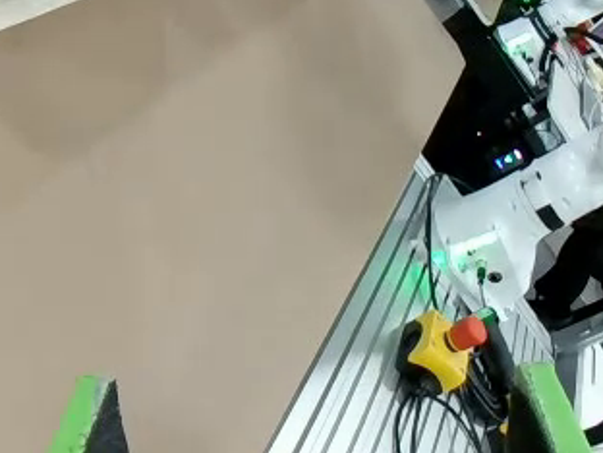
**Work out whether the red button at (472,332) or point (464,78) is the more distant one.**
point (464,78)

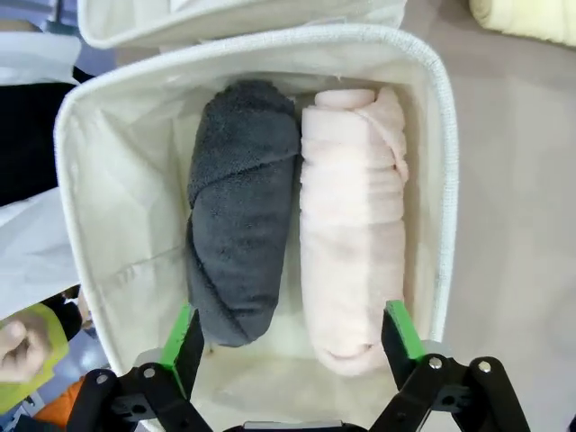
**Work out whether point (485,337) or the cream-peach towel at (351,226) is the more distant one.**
point (485,337)

